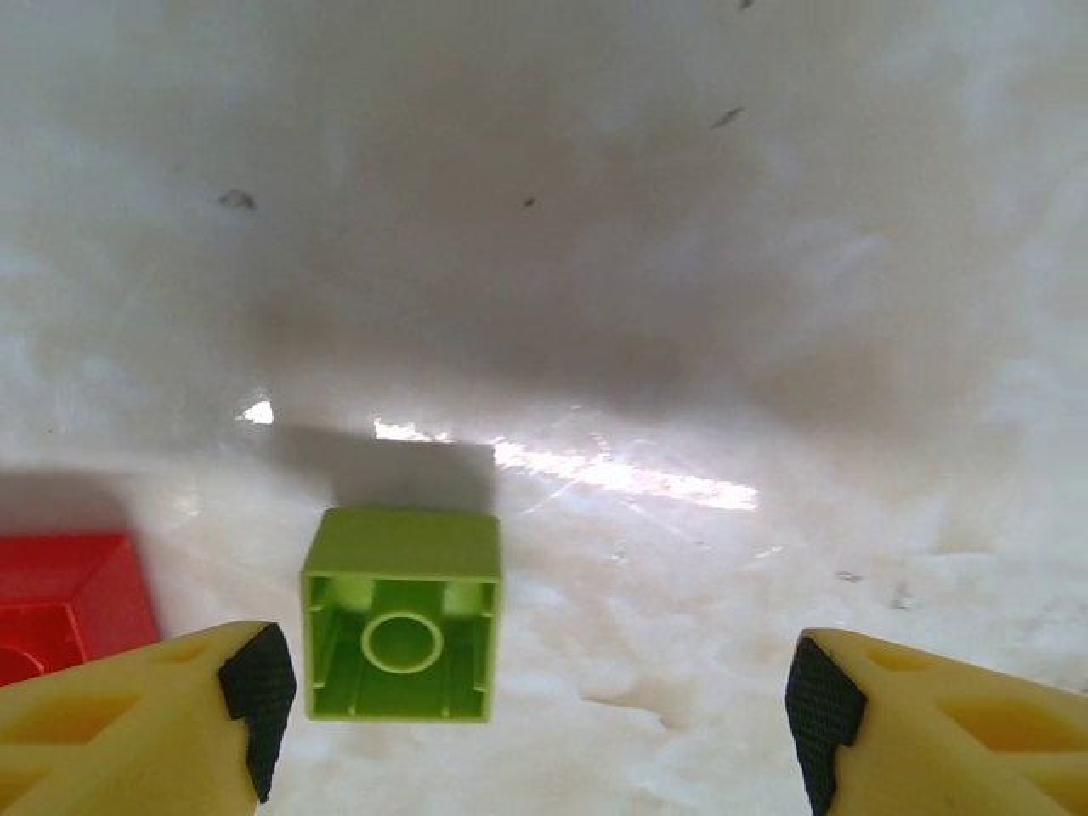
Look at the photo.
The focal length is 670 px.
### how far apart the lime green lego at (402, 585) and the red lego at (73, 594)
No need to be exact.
about 53 millimetres

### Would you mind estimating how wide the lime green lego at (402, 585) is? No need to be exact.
about 30 millimetres

